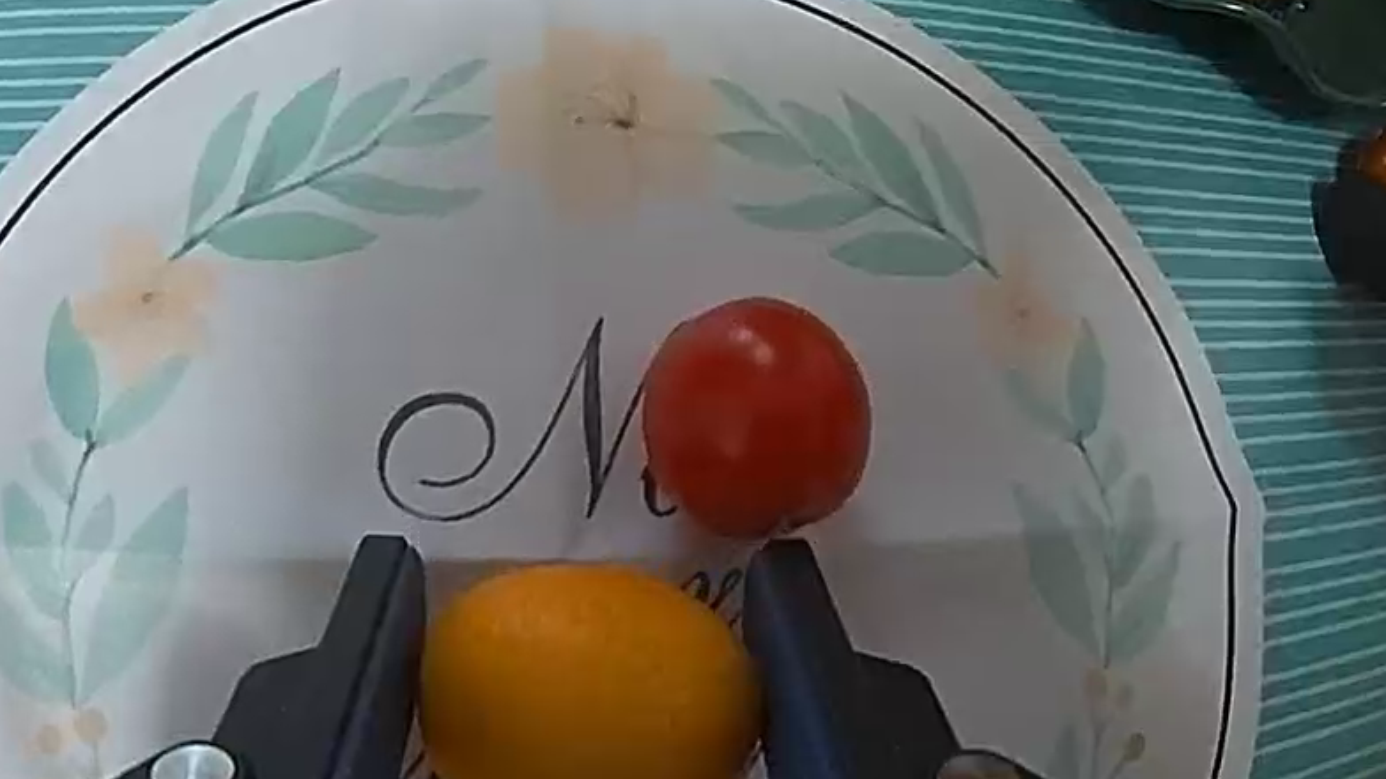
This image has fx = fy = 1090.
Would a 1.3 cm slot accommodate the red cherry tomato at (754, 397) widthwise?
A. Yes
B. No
B

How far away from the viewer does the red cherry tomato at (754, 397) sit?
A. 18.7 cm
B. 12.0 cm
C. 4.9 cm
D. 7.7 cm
B

